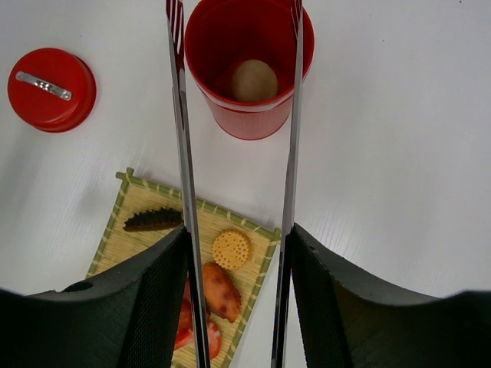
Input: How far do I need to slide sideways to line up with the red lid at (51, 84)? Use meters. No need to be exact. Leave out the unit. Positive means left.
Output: 0.23
